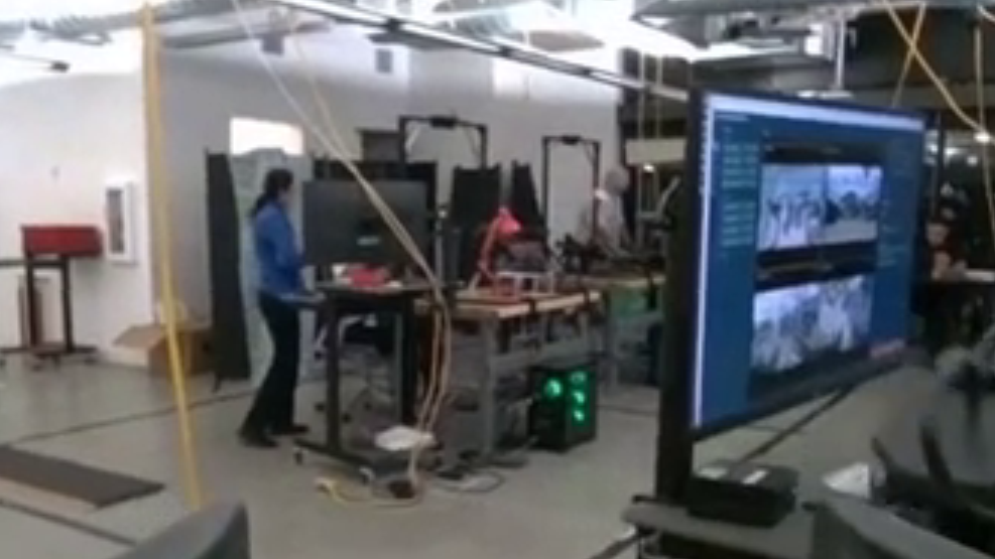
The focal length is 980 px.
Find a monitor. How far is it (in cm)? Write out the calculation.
Location: (805, 167)
Edge pixels: (793, 402), (808, 100)
Apparent size = √((808 - 793)² + (402 - 100)²) = 302 px
Physical size ≈ 42.4 cm
Depth = focal length × physical size / apparent size = 980 × 42.4 / 302 = 137.6 cm
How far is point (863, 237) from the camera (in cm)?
151.1
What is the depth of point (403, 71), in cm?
607.9
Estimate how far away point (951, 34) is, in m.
5.24
